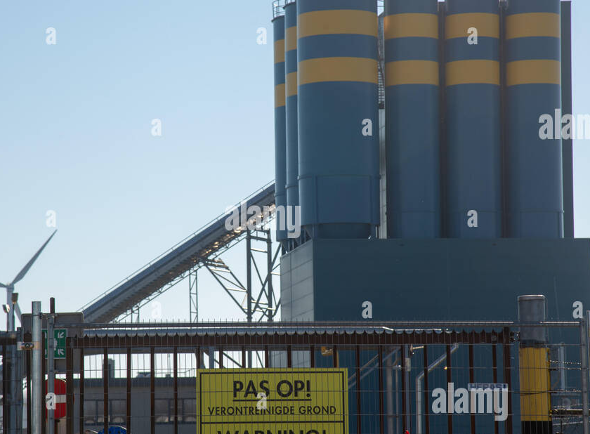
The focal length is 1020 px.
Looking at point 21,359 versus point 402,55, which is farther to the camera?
point 402,55

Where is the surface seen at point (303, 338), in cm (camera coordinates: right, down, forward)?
(9, 135, 1128)

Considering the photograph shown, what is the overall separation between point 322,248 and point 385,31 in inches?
390

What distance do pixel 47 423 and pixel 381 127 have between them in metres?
34.1

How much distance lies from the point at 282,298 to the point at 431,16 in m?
13.2

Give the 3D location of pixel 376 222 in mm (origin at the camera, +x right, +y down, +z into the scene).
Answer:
(3225, 213, 40546)

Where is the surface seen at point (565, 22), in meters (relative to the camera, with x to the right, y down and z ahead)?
(12.33, -8.84, 47.06)

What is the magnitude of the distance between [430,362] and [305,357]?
20.5ft

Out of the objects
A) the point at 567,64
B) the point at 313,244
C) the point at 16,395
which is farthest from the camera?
the point at 567,64

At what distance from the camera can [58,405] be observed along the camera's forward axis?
11092mm

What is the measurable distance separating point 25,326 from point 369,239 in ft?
98.2

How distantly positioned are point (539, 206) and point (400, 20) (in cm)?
946

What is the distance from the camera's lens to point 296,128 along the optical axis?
43837 millimetres

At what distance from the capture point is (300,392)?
10413 mm

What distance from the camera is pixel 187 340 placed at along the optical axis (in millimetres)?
11123

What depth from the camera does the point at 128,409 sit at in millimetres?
10898

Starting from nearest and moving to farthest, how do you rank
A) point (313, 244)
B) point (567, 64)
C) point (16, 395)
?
1. point (16, 395)
2. point (313, 244)
3. point (567, 64)

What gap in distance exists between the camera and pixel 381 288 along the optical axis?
39.4 metres

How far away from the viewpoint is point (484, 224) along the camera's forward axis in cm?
4122

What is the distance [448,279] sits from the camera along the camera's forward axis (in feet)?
131

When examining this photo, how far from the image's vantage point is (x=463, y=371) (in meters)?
36.3

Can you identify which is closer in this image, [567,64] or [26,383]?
[26,383]

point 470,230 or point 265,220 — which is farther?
point 265,220
